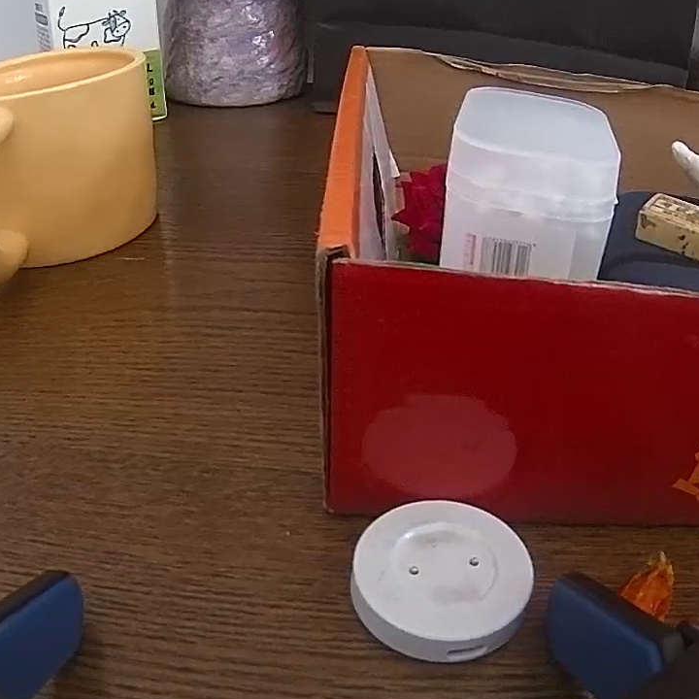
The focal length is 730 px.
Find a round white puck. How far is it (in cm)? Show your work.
Location: (444, 574)
Edges: (351, 581), (533, 581)
Size in the image = 533 − 351 = 182 px
True size ≈ 4.0 cm
Depth = focal length × true size ÷ size in the image = 730 × 4.0 ÷ 182 = 16.0 cm
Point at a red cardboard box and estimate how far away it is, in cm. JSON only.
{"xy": [529, 399], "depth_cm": 14.8}
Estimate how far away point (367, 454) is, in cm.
16.3
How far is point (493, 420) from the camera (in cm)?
15.3
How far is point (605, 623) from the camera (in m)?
0.111
